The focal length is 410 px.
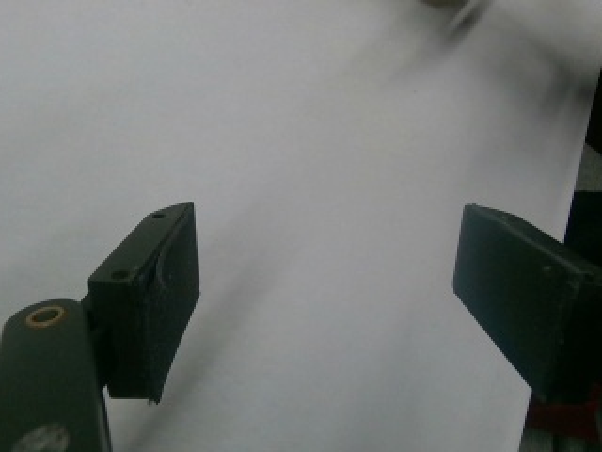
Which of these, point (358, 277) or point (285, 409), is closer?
point (285, 409)

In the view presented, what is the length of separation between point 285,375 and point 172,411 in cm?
4.1

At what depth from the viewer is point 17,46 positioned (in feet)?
0.56

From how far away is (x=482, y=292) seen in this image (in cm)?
9.8

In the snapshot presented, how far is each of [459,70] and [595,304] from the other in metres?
0.25

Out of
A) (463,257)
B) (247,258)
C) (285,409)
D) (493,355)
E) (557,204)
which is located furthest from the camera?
(557,204)

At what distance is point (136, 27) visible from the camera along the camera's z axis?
0.20m

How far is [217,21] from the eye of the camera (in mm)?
222

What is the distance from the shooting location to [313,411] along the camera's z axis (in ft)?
0.48

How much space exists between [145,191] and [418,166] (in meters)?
0.14

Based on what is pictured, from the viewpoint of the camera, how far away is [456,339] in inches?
7.18

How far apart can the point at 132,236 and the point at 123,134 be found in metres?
0.10

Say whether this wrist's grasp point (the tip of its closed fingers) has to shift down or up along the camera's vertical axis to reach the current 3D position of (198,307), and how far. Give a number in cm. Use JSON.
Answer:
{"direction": "down", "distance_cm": 2.2}

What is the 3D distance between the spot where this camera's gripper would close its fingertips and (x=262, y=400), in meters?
0.06

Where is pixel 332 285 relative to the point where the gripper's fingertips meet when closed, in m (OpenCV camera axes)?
(0.007, 0.017, 0.058)

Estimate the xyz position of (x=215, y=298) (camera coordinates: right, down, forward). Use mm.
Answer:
(-32, 27, 152)

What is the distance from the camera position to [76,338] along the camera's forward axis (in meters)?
0.06

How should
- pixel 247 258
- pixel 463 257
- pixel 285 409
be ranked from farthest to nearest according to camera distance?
pixel 247 258
pixel 285 409
pixel 463 257

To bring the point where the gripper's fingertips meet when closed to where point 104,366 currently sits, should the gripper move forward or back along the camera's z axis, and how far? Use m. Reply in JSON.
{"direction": "back", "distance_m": 0.046}

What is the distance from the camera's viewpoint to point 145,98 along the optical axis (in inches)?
7.17

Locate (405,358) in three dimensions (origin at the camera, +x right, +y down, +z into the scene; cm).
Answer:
(4.3, 5.4, 16.9)

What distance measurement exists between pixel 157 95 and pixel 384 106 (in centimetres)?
12.7

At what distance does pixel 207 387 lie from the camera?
5.39 inches

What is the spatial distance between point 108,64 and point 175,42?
3.8 cm

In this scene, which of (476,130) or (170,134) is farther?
(476,130)

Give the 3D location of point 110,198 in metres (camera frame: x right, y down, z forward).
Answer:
(-0.074, -0.011, 0.155)
